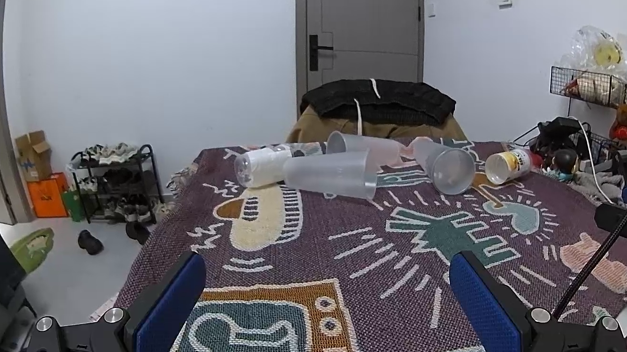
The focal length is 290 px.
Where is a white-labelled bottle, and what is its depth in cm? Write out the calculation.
Location: (259, 165)
Edge pixels: (235, 174), (286, 161)
Size in pixels = √((286 − 235)² + (174 − 161)²) = 53 px
True size ≈ 10.0 cm
Distance = focal length × true size ÷ size in pixels = 290 × 10.0 ÷ 53 = 54.7 cm
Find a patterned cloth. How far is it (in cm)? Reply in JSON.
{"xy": [323, 264], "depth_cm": 33.1}
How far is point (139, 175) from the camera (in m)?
1.659
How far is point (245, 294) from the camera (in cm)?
28.0
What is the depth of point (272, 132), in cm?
192.2
